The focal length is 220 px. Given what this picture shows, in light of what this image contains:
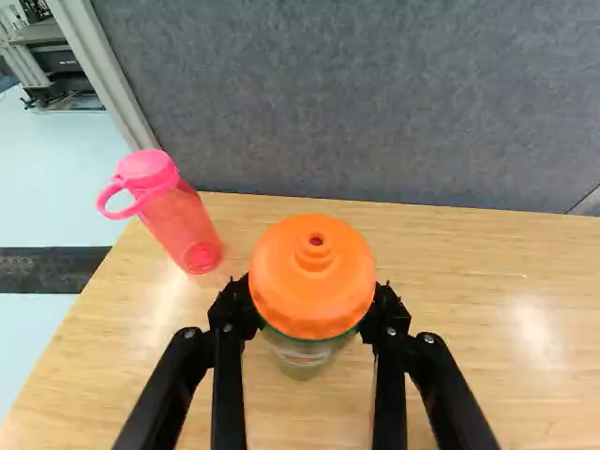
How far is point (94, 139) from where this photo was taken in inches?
70.43

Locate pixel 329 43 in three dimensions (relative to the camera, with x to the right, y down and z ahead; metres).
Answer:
(0.027, -0.232, 0.270)

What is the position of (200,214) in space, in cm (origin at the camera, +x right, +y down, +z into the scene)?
(-13.1, -2.4, 27.3)

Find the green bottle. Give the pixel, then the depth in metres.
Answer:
(306, 354), 0.125 metres

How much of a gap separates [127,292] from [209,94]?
0.30 metres

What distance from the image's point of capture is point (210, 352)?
0.12 m

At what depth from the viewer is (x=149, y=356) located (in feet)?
0.86

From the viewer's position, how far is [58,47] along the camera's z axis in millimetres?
1692

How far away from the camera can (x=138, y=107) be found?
1.087 feet

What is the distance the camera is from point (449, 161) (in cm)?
38.4

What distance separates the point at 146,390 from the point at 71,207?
6.119 ft

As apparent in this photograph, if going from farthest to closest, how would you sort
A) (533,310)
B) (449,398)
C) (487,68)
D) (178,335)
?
(533,310), (487,68), (178,335), (449,398)

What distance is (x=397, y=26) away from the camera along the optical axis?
254 millimetres

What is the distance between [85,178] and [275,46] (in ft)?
6.29

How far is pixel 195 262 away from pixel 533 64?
1.664 feet

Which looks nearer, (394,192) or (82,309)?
(82,309)

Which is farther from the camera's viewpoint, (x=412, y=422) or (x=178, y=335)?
(x=412, y=422)

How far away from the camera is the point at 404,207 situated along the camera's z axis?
42.3 cm
